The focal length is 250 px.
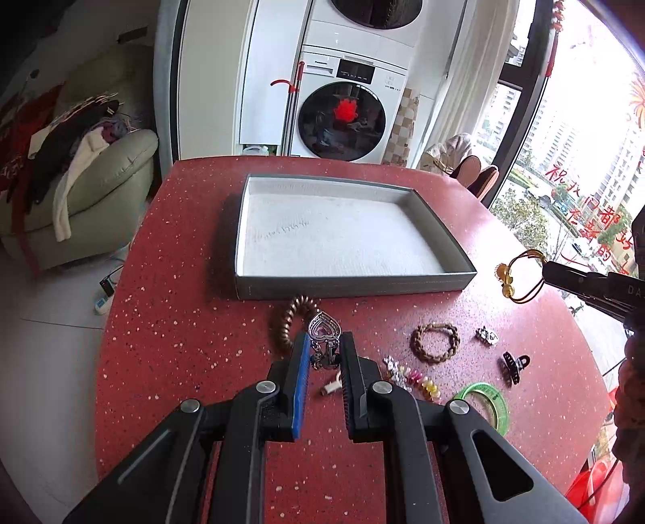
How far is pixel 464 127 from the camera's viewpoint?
1.03 m

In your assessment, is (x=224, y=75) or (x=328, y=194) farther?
(x=224, y=75)

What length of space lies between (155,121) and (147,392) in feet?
3.74

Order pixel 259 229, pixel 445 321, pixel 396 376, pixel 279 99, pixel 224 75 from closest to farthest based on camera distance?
pixel 396 376, pixel 445 321, pixel 259 229, pixel 224 75, pixel 279 99

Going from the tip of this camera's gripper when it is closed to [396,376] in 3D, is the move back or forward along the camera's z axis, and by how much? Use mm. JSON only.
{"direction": "forward", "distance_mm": 65}

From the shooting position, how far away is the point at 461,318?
0.27 metres

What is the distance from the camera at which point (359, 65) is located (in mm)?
934

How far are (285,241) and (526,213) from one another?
5.21 m

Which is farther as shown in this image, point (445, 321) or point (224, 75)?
point (224, 75)

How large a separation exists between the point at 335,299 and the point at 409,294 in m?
0.09

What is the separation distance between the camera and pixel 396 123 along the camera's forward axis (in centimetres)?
127.2

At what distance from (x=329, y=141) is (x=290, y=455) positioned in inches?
55.83

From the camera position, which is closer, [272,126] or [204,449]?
[204,449]

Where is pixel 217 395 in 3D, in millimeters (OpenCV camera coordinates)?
(-87, 96, 170)

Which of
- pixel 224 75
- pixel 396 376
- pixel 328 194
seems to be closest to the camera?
pixel 396 376

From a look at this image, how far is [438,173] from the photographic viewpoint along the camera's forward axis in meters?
1.09

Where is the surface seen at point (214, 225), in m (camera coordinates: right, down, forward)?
(-0.149, -0.068, 0.307)

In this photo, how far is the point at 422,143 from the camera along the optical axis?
147.0cm

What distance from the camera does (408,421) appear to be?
6.1 centimetres

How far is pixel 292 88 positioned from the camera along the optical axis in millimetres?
846

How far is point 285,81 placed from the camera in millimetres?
821

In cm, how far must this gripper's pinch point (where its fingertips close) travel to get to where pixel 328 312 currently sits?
11.5

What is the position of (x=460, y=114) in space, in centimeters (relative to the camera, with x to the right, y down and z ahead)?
(74.3, -88.7, 100.5)

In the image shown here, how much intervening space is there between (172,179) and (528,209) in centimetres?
536.7

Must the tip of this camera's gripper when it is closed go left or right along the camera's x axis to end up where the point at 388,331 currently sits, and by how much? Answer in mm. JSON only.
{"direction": "right", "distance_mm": 65}

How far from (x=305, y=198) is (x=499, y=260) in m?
0.37

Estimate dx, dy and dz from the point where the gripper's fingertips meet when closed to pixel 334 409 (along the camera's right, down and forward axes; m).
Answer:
(0.008, 0.073, 0.050)
